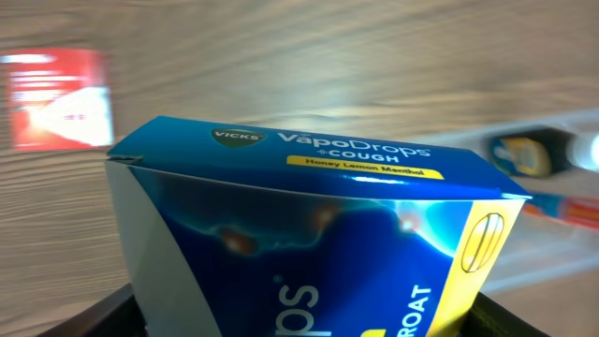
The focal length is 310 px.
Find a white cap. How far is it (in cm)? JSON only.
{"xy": [583, 146], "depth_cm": 24.6}
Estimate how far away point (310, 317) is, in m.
0.064
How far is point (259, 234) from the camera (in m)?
0.056
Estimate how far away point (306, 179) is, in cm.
5.4
